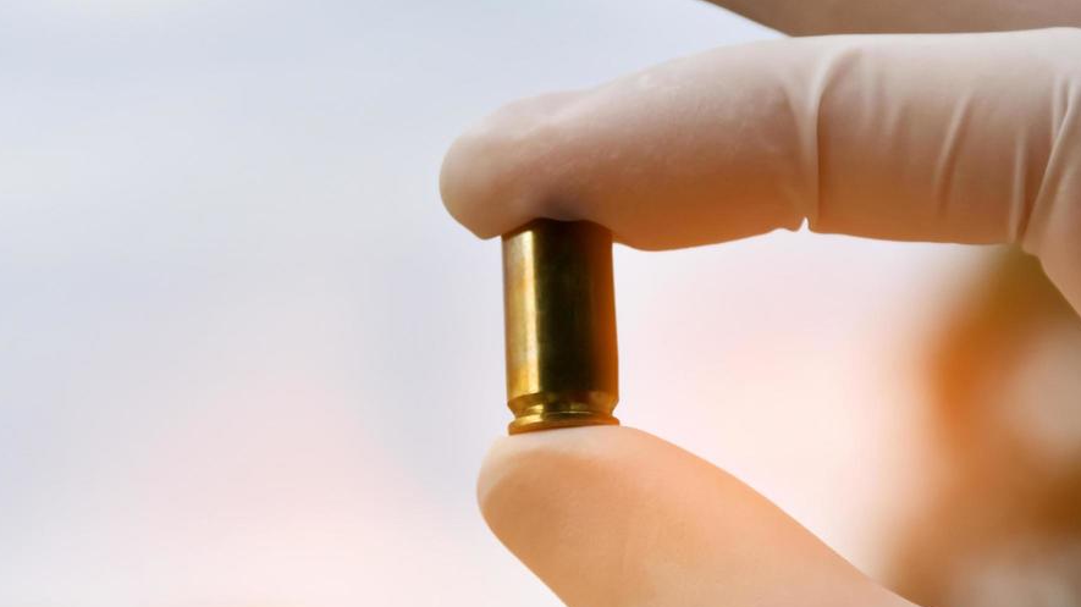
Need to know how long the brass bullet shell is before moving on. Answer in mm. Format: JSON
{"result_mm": 18}
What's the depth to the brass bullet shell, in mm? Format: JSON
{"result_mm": 143}
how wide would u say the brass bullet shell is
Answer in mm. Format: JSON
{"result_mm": 10}
